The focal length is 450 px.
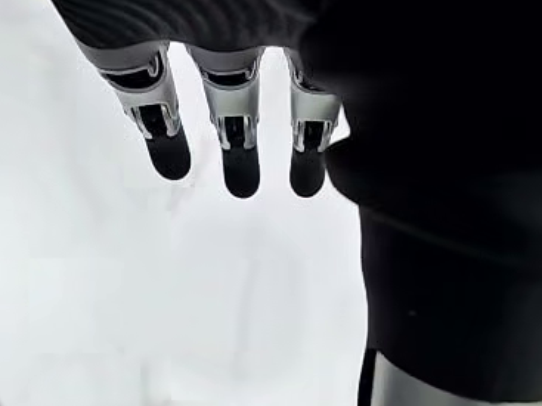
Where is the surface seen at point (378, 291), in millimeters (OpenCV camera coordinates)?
(15, 13, 62)

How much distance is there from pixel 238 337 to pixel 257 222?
4.18 inches

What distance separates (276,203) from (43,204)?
0.210 metres

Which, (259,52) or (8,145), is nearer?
(259,52)

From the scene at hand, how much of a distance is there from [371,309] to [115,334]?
27.7 centimetres

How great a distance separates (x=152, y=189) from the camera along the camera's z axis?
1.125 ft

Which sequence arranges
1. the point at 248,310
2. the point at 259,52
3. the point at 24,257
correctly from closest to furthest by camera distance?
1. the point at 259,52
2. the point at 24,257
3. the point at 248,310

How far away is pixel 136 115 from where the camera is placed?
0.162 meters

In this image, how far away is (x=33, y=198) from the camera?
0.284 m

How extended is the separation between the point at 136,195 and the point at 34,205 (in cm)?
6.6

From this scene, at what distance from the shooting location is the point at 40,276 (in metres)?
0.280

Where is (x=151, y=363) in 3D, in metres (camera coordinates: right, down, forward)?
(-0.085, 0.116, 0.322)

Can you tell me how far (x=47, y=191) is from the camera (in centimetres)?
29.1

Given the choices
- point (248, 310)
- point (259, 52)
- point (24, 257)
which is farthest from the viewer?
point (248, 310)

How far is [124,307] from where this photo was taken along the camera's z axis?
12.33 inches

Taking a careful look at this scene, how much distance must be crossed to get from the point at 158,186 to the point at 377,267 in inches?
11.93

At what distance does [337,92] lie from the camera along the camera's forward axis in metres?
0.066

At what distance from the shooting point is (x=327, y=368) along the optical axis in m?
0.468

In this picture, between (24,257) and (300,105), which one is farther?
(24,257)

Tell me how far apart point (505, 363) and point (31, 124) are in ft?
0.986

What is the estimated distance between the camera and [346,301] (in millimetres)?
509

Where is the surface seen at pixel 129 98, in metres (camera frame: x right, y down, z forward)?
(-0.044, -0.032, 0.151)

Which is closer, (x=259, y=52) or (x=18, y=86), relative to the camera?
(x=259, y=52)
